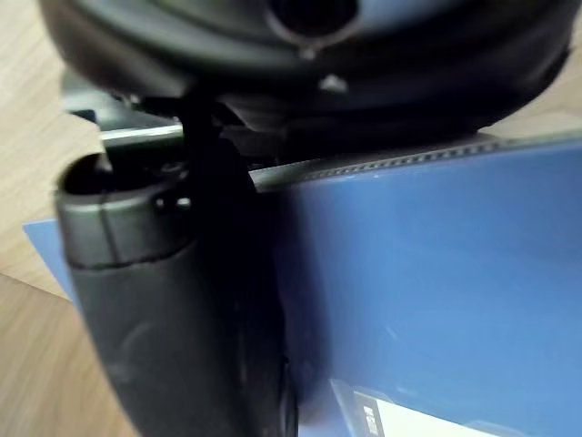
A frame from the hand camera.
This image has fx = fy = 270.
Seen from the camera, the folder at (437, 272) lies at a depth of 0.067 m.
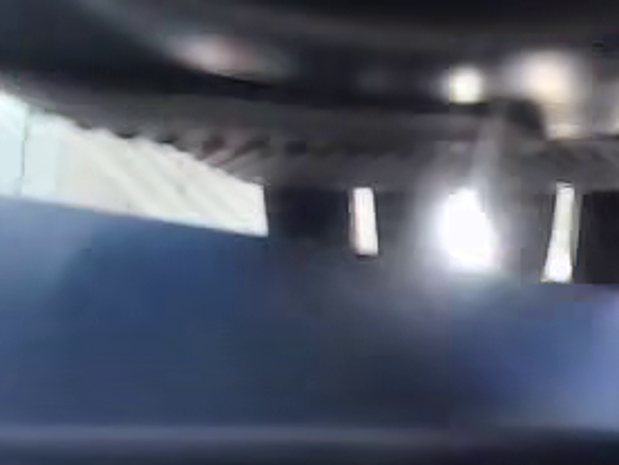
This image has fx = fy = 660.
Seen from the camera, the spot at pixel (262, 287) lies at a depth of 0.081 m.
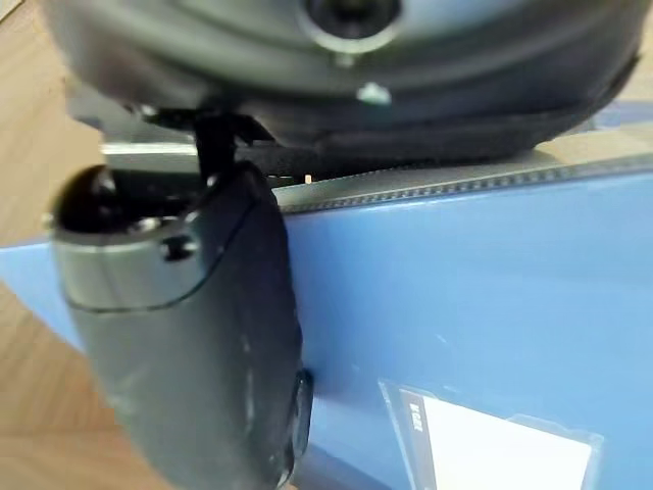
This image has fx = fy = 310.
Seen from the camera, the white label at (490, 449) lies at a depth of 0.090 m.
